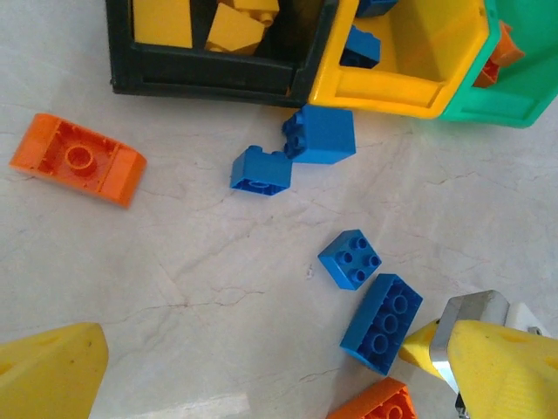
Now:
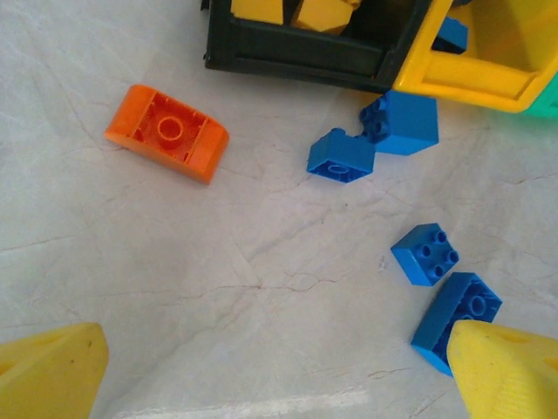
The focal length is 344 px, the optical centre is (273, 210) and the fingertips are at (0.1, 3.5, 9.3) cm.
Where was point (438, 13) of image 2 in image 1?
[340, 32]
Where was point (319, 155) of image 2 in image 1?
[238, 173]
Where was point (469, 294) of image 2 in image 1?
[392, 294]
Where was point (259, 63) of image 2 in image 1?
[168, 86]
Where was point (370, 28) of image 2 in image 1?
[290, 42]
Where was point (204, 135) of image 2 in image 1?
[116, 161]
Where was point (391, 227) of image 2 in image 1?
[317, 235]
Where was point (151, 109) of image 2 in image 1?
[57, 138]
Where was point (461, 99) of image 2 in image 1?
[377, 109]
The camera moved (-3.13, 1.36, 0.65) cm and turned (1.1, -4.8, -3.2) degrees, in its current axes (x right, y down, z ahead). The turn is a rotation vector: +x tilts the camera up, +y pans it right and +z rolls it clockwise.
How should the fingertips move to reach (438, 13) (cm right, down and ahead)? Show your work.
In image 1: (340, 32)
Lens distortion: small
Without the rotation = (340, 32) rotated by (-1.1, 4.8, 3.2) degrees = (380, 41)
Parallax in x = 380 - 438 = -58 px
Pixels from centre = 380 - 273 = 107 px
Depth = (focal length * move right - pixels from centre * move ahead) / parallax = (344 * (-3.13) - 107 * 0.65) / (-58) = (-1076.72 - 69.55) / (-58) = -1146.27 / (-58) = 19.8 cm
Right of the camera ~ 9.6 cm
Down from the camera ~ -11.5 cm
From the fingertips = (right, down, depth) - fingertips = (9.6, -11.5, 19.8) - (0.1, 3.5, 9.3) = (9.5, -15.0, 10.5) cm
Would the fingertips close on that exact spot? no
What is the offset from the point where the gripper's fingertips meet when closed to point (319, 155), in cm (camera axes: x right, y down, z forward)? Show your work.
In image 1: (238, 173)
Lens distortion: small
Without the rotation = (238, 173) rotated by (-1.1, 4.8, 3.2) degrees = (269, 179)
Parallax in x = 269 - 319 = -50 px
Pixels from centre = 269 - 273 = -4 px
Depth = (focal length * move right - pixels from centre * move ahead) / parallax = (344 * (-3.13) - (-4) * 0.65) / (-50) = (-1076.72 - (-2.6)) / (-50) = -1074.12 / (-50) = 21.5 cm
Right of the camera = (x - centre x) * depth / focal length = (319 - 273) * 21.5 / 344 = 2.9 cm
Down from the camera = (y - centre y) * depth / focal length = (155 - 210) * 21.5 / 344 = -3.4 cm
From the fingertips = (right, down, depth) - fingertips = (2.9, -3.4, 21.5) - (0.1, 3.5, 9.3) = (2.8, -6.9, 12.2) cm
Would the fingertips close on that exact spot? no
